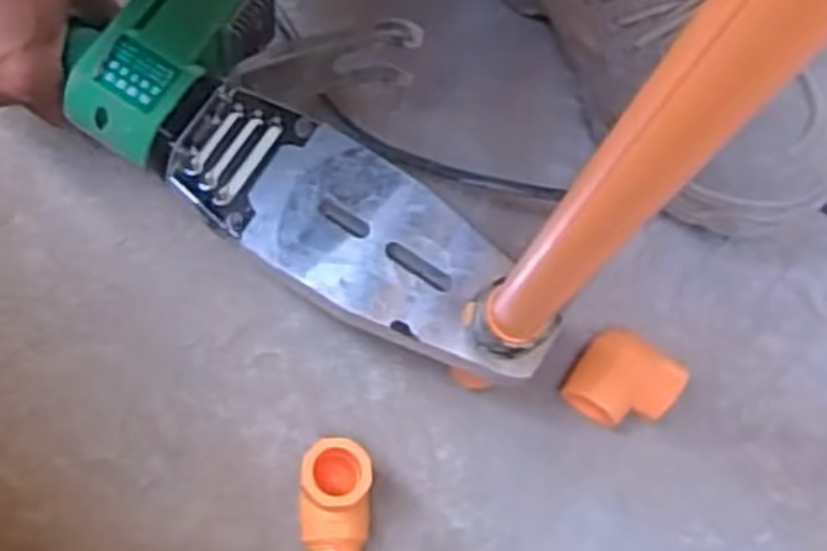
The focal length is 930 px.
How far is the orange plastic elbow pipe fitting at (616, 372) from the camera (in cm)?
50.7
